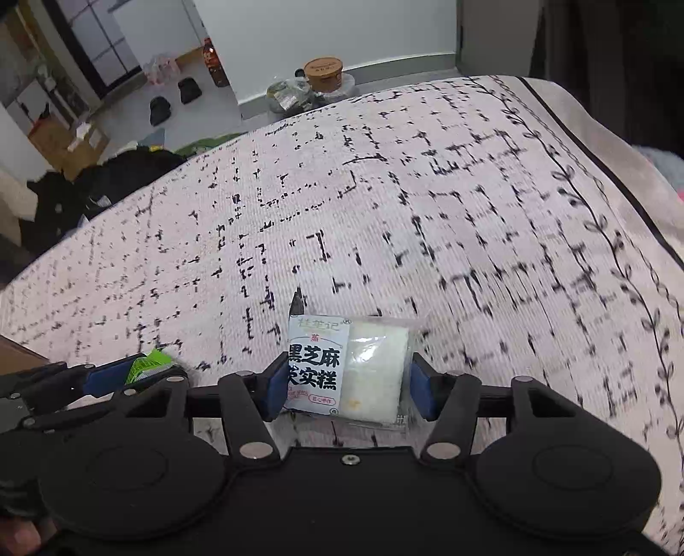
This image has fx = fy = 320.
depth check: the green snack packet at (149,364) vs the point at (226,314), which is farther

point at (226,314)

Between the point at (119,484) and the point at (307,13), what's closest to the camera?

point at (119,484)

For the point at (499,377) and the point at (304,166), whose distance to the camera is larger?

point at (304,166)

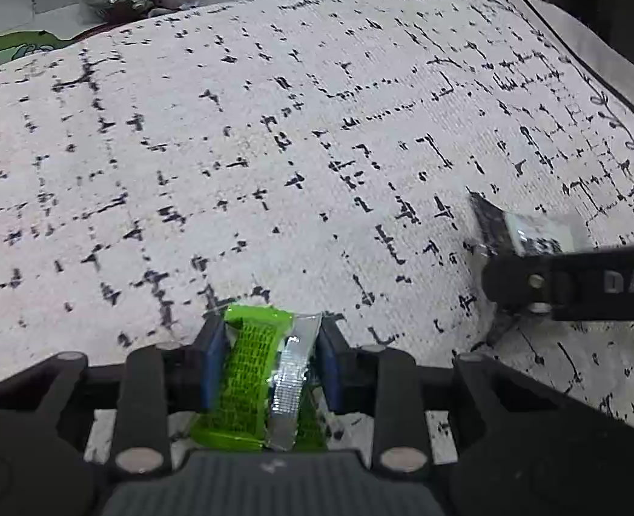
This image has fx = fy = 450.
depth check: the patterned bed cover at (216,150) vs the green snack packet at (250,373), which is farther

patterned bed cover

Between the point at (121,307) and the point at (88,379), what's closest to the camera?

point at (88,379)

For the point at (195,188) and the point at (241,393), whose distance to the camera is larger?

point at (195,188)

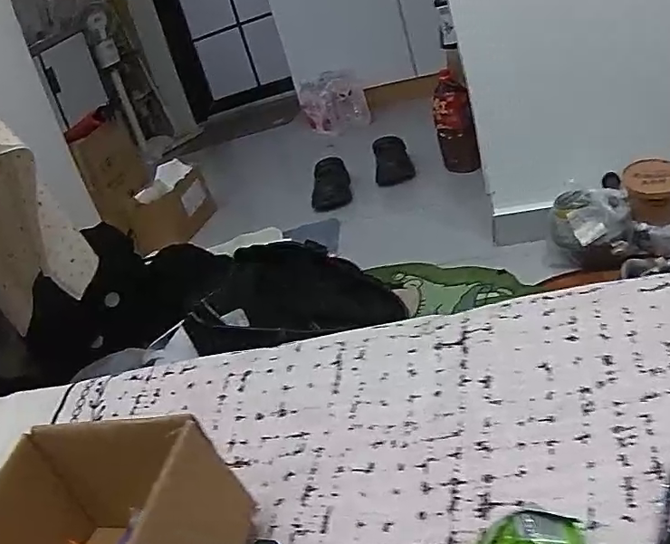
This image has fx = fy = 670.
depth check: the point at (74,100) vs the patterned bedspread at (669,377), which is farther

point at (74,100)

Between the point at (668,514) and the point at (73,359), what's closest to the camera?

point at (668,514)

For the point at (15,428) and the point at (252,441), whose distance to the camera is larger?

point at (15,428)

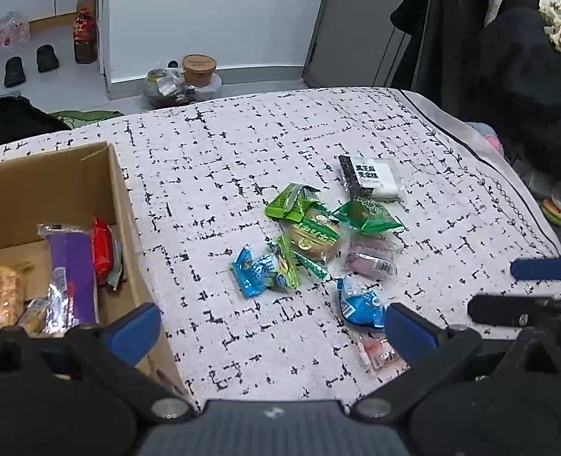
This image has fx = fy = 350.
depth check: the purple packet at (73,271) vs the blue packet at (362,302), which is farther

blue packet

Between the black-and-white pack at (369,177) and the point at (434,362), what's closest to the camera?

point at (434,362)

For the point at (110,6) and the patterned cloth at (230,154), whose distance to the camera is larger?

point at (110,6)

